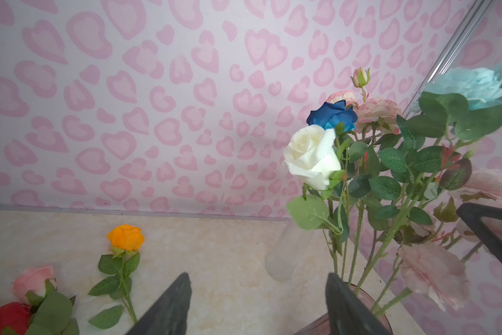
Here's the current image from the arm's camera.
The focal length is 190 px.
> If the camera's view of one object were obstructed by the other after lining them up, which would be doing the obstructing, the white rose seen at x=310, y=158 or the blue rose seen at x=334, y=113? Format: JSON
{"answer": "the white rose"}
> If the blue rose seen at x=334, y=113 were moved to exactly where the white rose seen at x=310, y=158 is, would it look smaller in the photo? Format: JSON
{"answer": "no"}
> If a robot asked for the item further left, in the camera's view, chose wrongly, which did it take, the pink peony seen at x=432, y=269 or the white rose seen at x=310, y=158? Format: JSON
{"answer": "the pink peony"}
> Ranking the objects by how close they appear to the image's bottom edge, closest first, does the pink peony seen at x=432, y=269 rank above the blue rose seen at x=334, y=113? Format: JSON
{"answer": "yes"}
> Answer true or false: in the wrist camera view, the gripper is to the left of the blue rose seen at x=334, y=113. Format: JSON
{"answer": "true"}
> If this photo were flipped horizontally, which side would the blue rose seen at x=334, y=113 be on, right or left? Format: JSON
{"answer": "left"}
